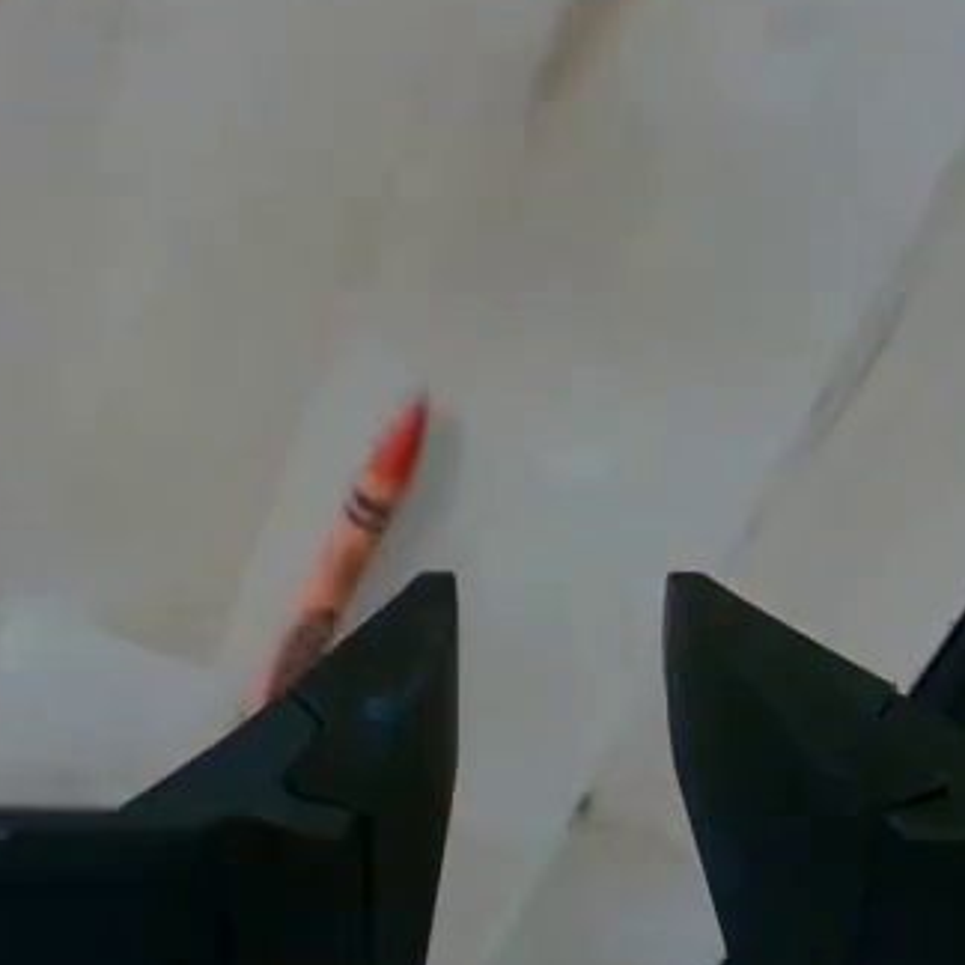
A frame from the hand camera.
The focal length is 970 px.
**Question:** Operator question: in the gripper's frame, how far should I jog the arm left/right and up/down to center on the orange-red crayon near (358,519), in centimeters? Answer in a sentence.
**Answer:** In the gripper's frame, pointing the fingers straight at the orange-red crayon near (358,519) calls for a shift of 3.5 centimeters to the left and 2.3 centimeters down.

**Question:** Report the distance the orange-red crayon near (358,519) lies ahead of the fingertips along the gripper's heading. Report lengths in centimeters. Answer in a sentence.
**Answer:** Along the tool axis, the orange-red crayon near (358,519) sits beyond the tool tip by 8.1 centimeters.

